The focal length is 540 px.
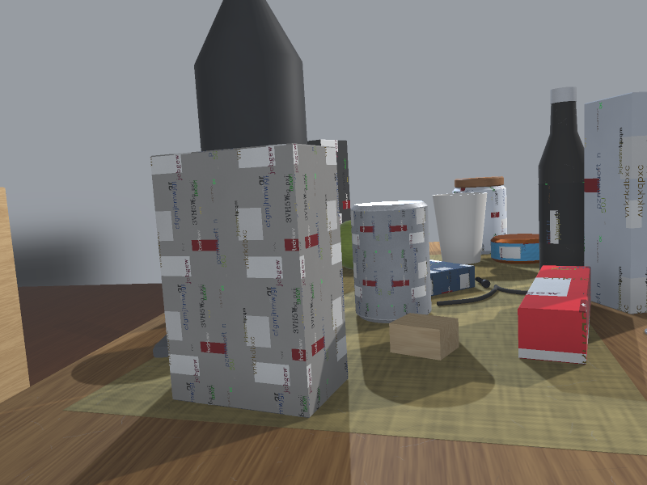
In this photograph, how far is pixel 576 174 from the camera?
0.653 metres

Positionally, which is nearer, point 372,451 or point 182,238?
point 372,451

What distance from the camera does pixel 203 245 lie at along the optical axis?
323 millimetres

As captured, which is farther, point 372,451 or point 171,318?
point 171,318

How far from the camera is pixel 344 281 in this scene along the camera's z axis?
0.716 meters

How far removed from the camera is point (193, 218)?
324 millimetres

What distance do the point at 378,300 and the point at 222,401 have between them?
20.5 cm

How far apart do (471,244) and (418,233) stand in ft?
1.072

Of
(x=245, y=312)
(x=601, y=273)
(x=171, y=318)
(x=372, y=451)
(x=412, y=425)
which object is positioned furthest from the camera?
(x=601, y=273)

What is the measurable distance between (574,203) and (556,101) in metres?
0.128

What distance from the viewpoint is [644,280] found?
0.484m

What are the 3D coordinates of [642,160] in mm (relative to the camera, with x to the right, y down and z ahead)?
(279, -72, 471)

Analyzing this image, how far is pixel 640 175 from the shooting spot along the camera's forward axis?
1.549ft

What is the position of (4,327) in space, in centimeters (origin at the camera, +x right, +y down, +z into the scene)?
(-100.6, 26.9, 169.9)

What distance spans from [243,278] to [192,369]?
73mm

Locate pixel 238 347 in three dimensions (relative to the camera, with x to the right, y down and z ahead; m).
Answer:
(-0.051, 0.063, 0.323)

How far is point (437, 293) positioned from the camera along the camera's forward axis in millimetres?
605

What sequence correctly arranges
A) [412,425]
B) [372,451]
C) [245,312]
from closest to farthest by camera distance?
[372,451] < [412,425] < [245,312]

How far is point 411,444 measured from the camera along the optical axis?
0.274m

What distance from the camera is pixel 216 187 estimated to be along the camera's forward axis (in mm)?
315

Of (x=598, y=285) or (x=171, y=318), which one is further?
(x=598, y=285)

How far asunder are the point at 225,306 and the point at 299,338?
51 millimetres
